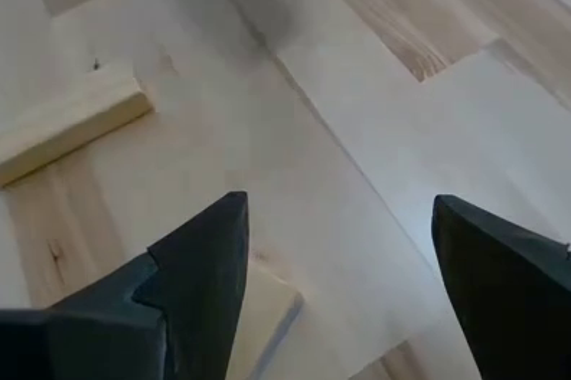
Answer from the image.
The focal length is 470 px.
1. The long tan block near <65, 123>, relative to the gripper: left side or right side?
left
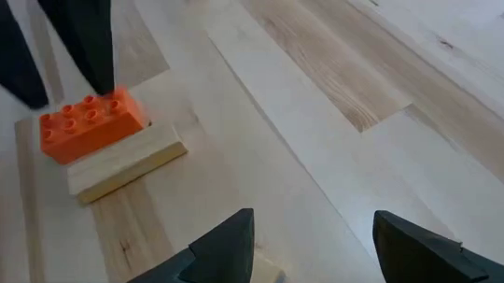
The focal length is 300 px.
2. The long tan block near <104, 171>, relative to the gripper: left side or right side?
left
